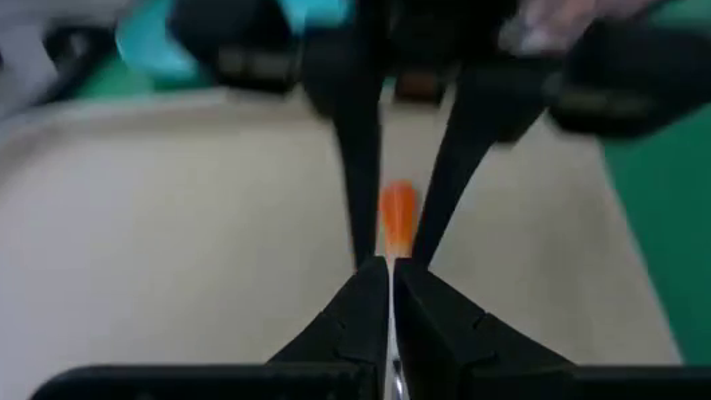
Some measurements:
- pixel (290, 148) depth: 31.6 centimetres.
- farther of pixel (322, 273) and pixel (42, 207): Pixel (42, 207).
- pixel (694, 356)–pixel (290, 148) distance: 25.4 centimetres.
- pixel (118, 345) distance from lens: 22.9 centimetres.
- direct distance pixel (57, 353)–pixel (42, 207): 13.6 centimetres.
- pixel (322, 273) to pixel (118, 345) dist: 11.5 centimetres.
- camera range to pixel (694, 356): 18.4 centimetres.
- pixel (15, 24) rearward offset from pixel (57, 353): 272.7 centimetres.
